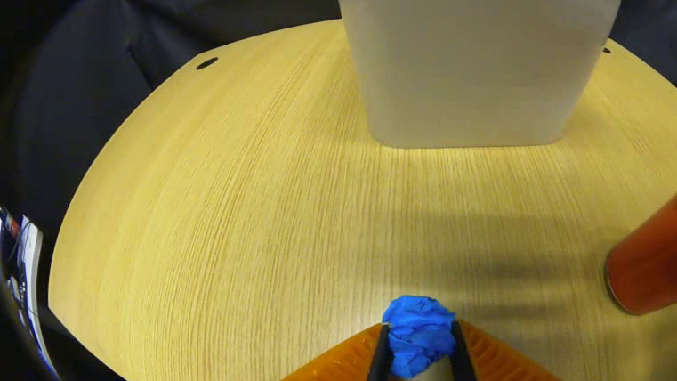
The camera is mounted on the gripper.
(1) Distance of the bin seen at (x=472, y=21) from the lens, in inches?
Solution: I'd say 4.5in.
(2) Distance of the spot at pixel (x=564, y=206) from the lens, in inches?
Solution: I'd say 5.9in.
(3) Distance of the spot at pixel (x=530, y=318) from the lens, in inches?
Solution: I'd say 4.5in.
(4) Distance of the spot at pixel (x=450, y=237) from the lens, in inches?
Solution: I'd say 6.2in.
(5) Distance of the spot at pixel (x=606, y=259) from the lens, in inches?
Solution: I'd say 4.6in.
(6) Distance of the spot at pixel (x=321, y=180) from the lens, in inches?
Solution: I'd say 8.4in.
